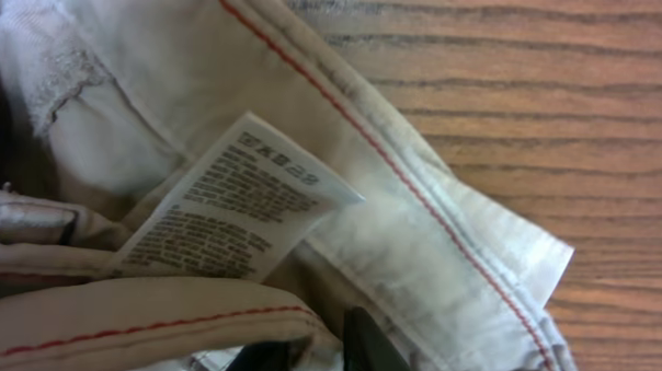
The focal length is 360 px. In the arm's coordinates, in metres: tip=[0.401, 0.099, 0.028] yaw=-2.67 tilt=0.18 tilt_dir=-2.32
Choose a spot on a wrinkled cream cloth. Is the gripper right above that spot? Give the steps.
Wrinkled cream cloth: pixel (133, 76)
Spot straight below the gripper: (305, 267)
Offset right in the image ≈ -0.046 m
Offset up in the image ≈ 0.063 m
Image right, in the arm's axes = (cos(yaw), sin(yaw)) = (cos(-2.67), sin(-2.67)) = (-0.891, -0.454)
Image up, in the arm's axes = (-sin(yaw), cos(yaw)) = (0.454, -0.891)
Move = offset right × image right + offset up × image up = -0.046 × (-0.891, -0.454) + 0.063 × (0.454, -0.891) = (0.070, -0.035) m
Target = tip + move = (0.401, 0.099) + (0.070, -0.035) = (0.471, 0.064) m
Distance to move = √(0.070² + (-0.035)²) = 0.078 m
Lined up (within 0.02 m)? 0.078 ≥ 0.02, so no
